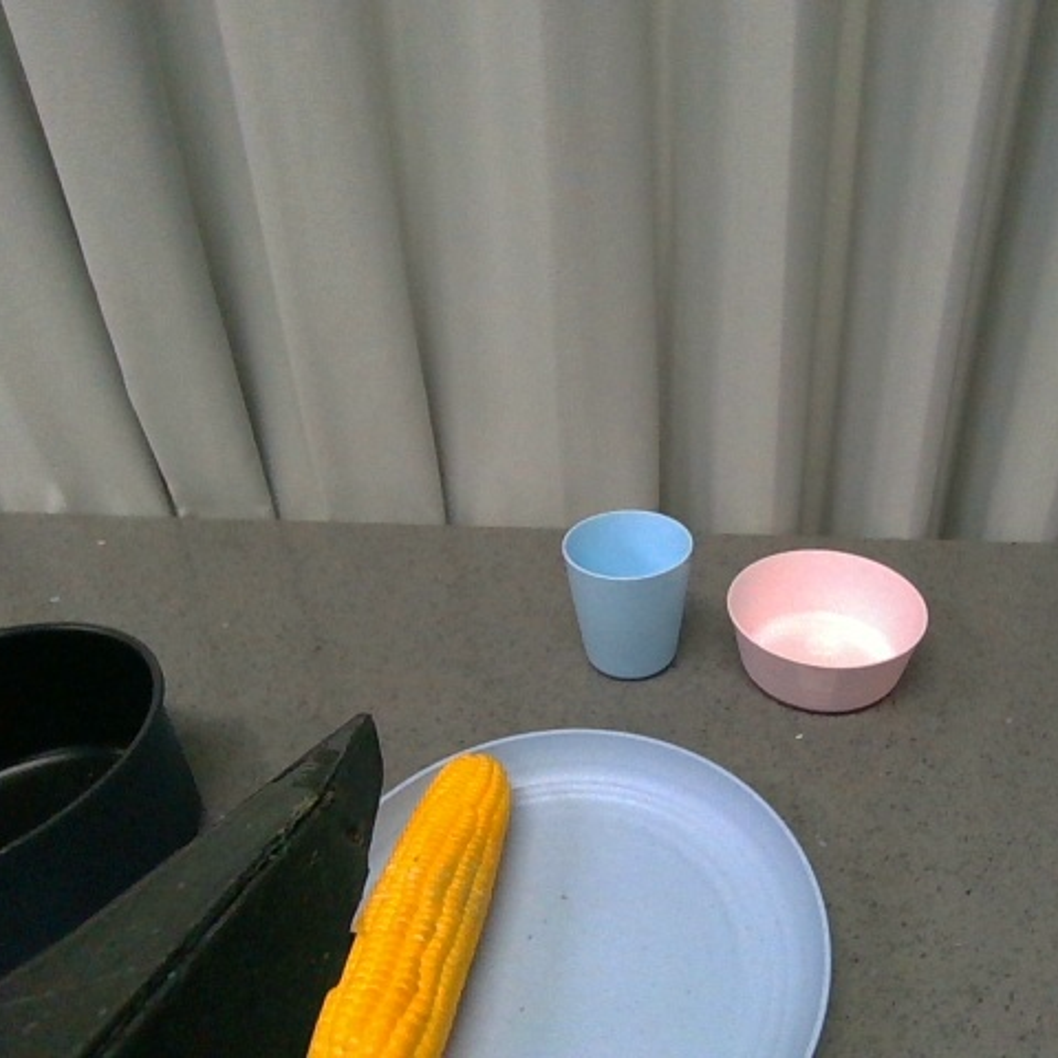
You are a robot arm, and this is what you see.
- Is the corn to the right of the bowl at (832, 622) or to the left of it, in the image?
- left
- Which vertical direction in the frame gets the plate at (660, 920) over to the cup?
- up
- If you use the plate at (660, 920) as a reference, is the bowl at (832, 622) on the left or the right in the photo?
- right
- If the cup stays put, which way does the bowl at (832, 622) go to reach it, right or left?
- left
